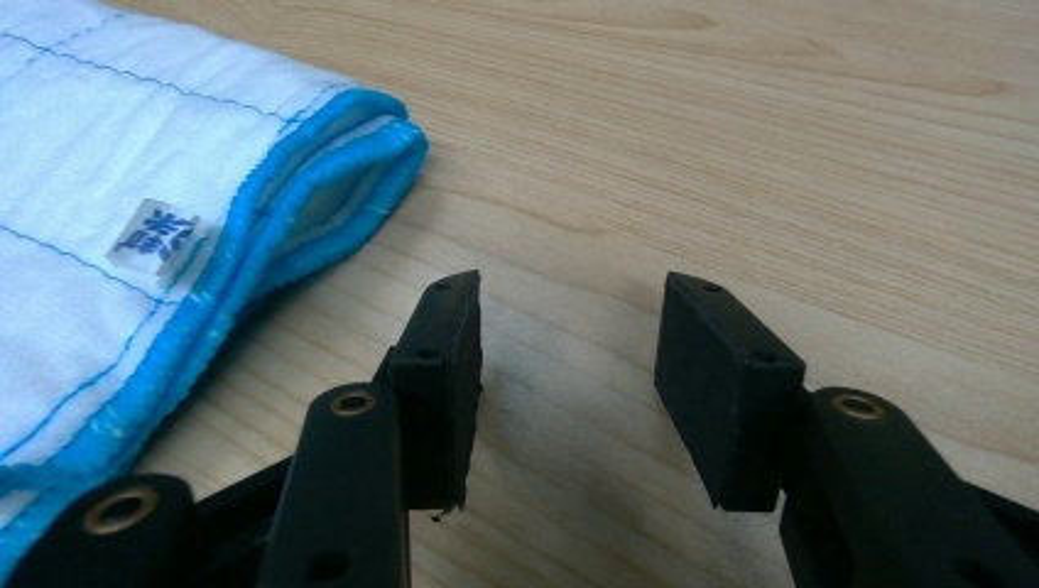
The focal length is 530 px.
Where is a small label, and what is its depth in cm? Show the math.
Pixel: (153, 238)
Edge pixels: (134, 268), (175, 207)
Apparent size = √((175 - 134)² + (268 - 207)²) = 73 px
Real size ≈ 1.4 cm
Distance = focal length · real size / apparent size = 530 · 1.4 / 73 = 10.2 cm
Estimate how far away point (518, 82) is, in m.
0.16
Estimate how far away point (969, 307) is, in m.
0.12
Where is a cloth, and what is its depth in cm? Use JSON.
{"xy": [211, 165], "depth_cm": 11.3}
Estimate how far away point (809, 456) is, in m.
0.06
